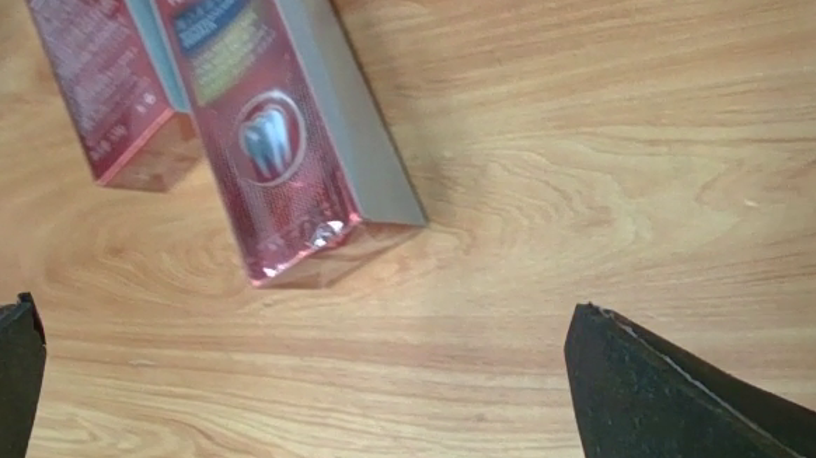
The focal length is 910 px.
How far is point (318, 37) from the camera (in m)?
0.34
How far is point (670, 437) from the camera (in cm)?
10.3
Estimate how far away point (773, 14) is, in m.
0.26
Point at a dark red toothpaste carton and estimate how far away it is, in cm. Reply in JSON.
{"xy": [310, 177], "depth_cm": 31.9}
